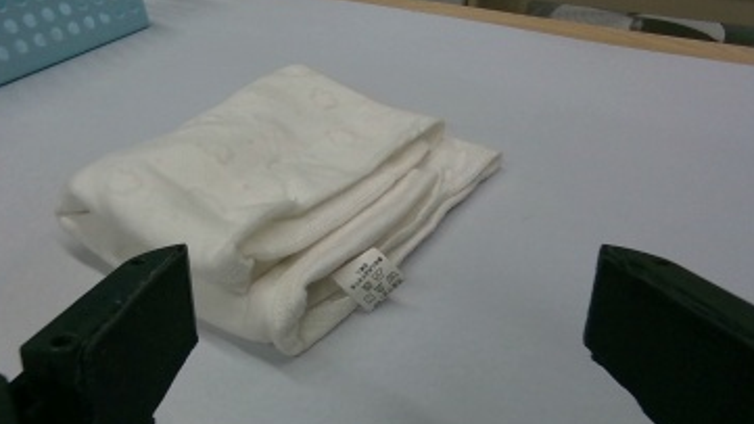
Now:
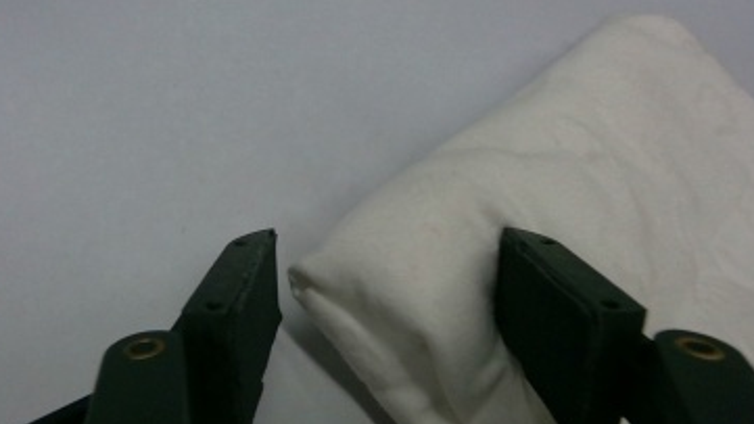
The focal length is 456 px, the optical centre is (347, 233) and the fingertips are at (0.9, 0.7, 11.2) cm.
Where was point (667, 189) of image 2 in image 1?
[266, 130]
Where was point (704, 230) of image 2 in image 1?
[297, 146]
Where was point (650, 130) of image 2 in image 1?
[264, 110]
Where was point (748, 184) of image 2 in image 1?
[337, 126]
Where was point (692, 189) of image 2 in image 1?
[294, 127]
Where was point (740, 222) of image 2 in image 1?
[326, 142]
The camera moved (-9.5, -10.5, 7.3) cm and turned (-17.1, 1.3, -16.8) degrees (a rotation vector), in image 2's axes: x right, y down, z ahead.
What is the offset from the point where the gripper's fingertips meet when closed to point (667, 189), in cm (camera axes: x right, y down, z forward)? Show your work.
Same point in image 1: (266, 130)
Lens distortion: small
Without the rotation = (266, 130) rotated by (17.1, -1.3, 16.8) degrees = (303, -52)
Disparity in x = 303 − 667 = -364 px
Pixels from centre = 303 − 347 = -44 px
Depth = (focal length × move right − pixels from centre × move ahead) ÷ disparity = (456 × (-9.5) − (-44) × 7.3) ÷ (-364) = (-4332 − (-321.2)) ÷ (-364) = -4010.8 ÷ (-364) = 11.0 cm
Right of the camera = (x − centre x) × depth ÷ focal length = (667 − 347) × 11.0 ÷ 456 = 7.7 cm
Down from the camera = (y − centre y) × depth ÷ focal length = (189 − 233) × 11.0 ÷ 456 = -1.1 cm
Offset = (right, down, depth) − fingertips = (7.7, -1.1, 11.0) − (0.9, 0.7, 11.2) = (6.8, -1.8, -0.2) cm
Between the fingers? no
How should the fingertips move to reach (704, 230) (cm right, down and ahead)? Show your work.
Same point in image 1: (297, 146)
Lens distortion: small
Without the rotation = (297, 146) rotated by (17.1, -1.3, 16.8) degrees = (332, -21)
Disparity in x = 332 − 704 = -372 px
Pixels from centre = 332 − 347 = -15 px
Depth = (focal length × move right − pixels from centre × move ahead) ÷ disparity = (456 × (-9.5) − (-15) × 7.3) ÷ (-372) = (-4332 − (-109.5)) ÷ (-372) = -4222.5 ÷ (-372) = 11.4 cm
Right of the camera ≈ 9.1 cm
Down from the camera ≈ -0.1 cm
Offset = (right, down, depth) − fingertips = (9.1, -0.1, 11.4) − (0.9, 0.7, 11.2) = (8.2, -0.8, 0.2) cm
Between the fingers? no
